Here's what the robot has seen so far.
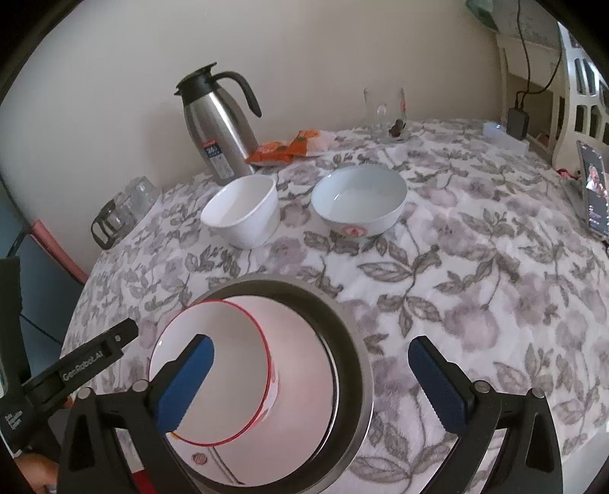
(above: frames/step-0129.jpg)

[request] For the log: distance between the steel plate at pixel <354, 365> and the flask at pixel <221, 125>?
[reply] 47.4 cm.
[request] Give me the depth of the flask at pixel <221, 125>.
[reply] 38.6 cm.
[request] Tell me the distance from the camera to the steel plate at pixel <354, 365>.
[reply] 16.7 cm.
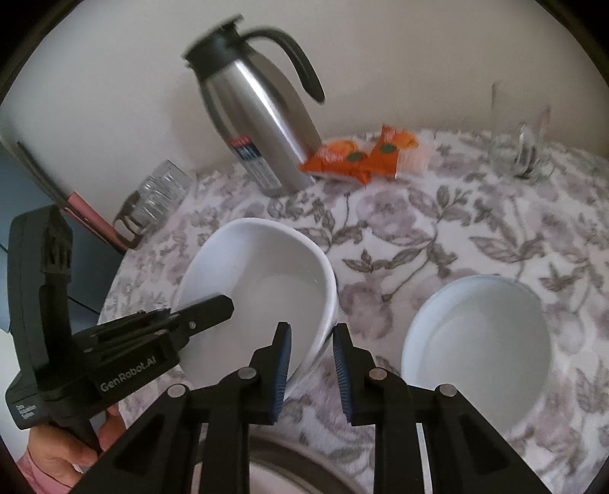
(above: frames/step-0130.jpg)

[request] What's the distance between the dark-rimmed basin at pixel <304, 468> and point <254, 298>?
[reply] 14.5 cm.
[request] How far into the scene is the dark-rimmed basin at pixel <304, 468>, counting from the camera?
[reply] 13.3 cm.
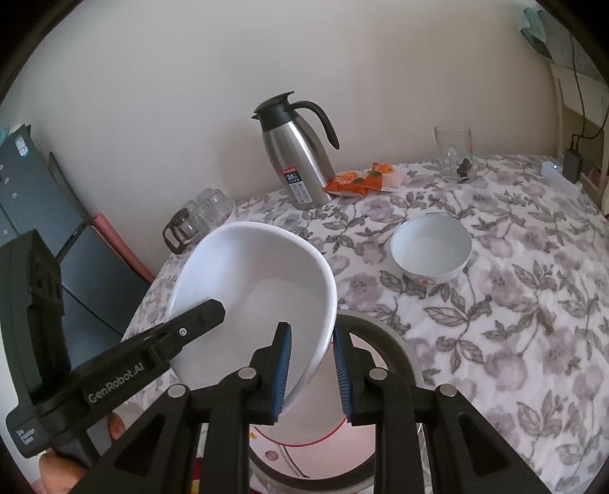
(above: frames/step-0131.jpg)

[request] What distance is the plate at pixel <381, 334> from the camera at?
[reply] 25.2 cm.
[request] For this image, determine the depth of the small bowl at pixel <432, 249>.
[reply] 30.7 cm.
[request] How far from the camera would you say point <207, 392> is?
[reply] 7.0 cm.
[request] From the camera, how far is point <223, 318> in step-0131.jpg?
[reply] 15.4 cm.
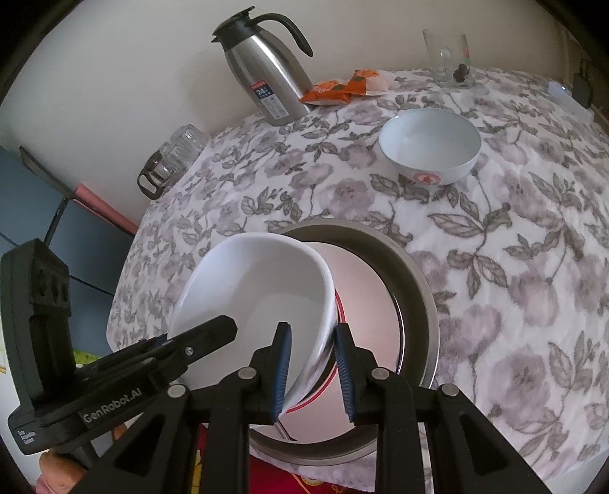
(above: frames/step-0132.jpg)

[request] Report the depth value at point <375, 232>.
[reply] 20.2 cm.
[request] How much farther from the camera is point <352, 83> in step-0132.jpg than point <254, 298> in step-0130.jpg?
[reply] 15.1 cm.
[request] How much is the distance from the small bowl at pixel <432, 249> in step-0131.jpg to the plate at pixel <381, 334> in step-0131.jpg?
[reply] 15.3 cm.
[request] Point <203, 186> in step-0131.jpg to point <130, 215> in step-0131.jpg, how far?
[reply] 68.2 cm.
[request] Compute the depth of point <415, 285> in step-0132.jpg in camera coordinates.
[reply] 16.8 cm.
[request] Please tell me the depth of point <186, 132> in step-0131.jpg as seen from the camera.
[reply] 62.2 cm.
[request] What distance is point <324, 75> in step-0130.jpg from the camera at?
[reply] 29.8 cm.
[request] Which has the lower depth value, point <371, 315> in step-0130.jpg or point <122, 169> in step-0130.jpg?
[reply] Point <371, 315> in step-0130.jpg.
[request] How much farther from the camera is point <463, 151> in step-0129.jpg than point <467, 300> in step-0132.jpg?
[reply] 16.8 cm.
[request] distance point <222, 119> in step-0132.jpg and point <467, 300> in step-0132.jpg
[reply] 77.1 cm.
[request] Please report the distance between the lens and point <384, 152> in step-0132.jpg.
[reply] 20.8 cm.
